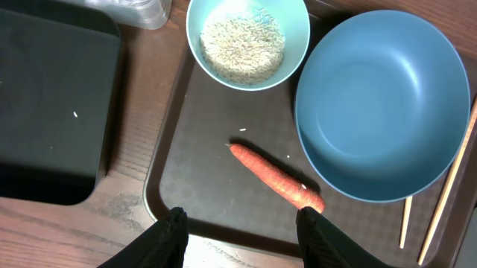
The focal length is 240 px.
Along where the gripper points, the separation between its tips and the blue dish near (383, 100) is 21.7 cm.
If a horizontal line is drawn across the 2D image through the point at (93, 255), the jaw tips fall above it.
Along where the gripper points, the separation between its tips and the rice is 20.8 cm.
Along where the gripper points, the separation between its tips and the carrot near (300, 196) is 14.1 cm.
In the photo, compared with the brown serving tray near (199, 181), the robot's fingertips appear lower.
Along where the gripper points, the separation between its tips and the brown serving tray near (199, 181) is 15.7 cm.
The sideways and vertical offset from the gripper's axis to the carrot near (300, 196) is 6.7 cm to the right and 10.8 cm down.
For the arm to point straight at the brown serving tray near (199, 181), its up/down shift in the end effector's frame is 10.0 cm down.
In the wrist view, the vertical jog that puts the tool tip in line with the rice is 4.8 cm up.
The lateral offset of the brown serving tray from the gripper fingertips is 4.7 cm to the left.
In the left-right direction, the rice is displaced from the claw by 0.2 cm to the right.
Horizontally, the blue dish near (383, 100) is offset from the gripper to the right.
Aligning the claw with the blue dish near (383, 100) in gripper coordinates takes 17.8 cm to the right and 2.1 cm down.
